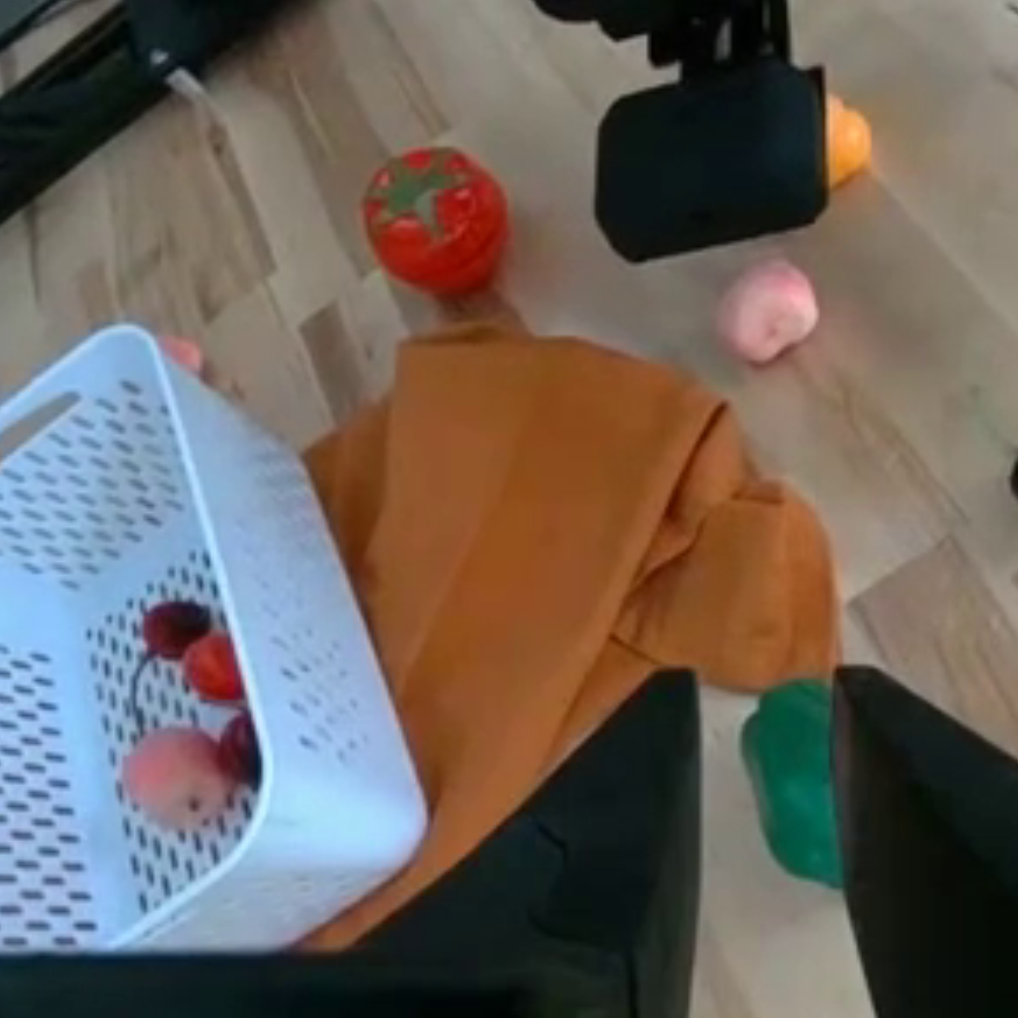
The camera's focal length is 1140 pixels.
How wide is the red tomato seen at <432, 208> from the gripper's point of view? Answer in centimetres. 5.4 centimetres
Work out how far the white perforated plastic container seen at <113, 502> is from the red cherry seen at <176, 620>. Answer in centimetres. 5.5 centimetres
